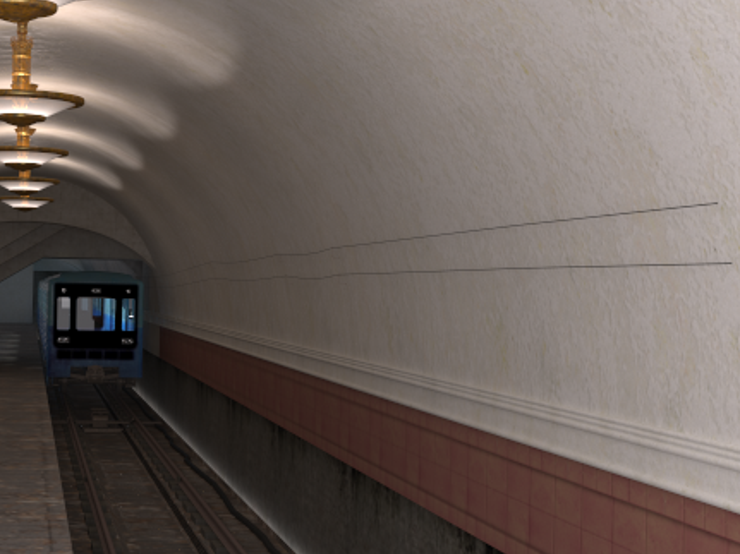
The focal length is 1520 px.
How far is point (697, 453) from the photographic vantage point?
21.1ft

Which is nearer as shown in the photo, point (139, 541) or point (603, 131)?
point (603, 131)

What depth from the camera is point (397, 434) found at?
1155 centimetres

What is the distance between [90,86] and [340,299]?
4.49m

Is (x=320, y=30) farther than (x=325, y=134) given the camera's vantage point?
No

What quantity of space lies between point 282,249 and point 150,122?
2.59m

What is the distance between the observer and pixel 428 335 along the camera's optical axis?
10.6 meters

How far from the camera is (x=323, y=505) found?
14.8 metres

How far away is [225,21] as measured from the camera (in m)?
10.6

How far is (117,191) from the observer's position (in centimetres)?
2725

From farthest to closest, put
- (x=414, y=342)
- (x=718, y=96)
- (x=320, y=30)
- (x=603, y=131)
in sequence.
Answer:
(x=414, y=342) > (x=320, y=30) > (x=603, y=131) > (x=718, y=96)

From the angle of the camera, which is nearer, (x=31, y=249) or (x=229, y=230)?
(x=229, y=230)

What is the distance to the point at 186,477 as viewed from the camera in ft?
73.4

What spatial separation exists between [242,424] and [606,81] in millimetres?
14395

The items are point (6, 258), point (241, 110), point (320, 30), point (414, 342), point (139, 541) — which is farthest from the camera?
point (6, 258)

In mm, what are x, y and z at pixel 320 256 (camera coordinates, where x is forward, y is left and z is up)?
(13843, 457, 186)

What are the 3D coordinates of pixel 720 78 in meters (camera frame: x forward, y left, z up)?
(5.54, -1.23, 0.70)

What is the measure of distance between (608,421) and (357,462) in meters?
5.68

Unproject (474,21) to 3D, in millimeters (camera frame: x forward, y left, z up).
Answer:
(7244, -484, 1199)

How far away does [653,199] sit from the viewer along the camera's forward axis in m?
6.52

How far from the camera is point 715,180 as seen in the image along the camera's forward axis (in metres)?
5.92

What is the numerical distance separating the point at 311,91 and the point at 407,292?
1.60 metres

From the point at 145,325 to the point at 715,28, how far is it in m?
31.4
